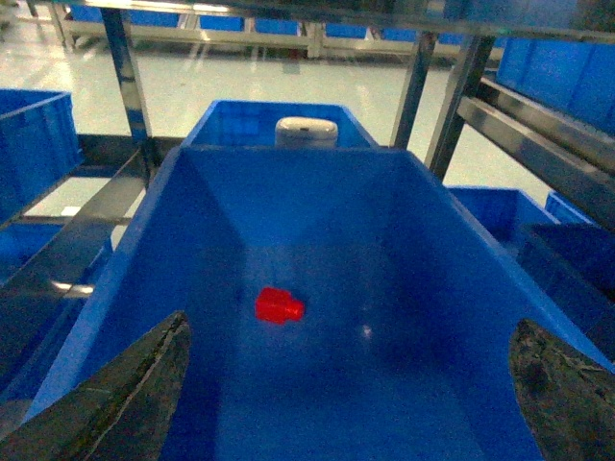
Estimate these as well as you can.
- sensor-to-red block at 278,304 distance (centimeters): 49
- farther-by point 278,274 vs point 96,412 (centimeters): 52
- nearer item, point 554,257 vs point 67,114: point 554,257
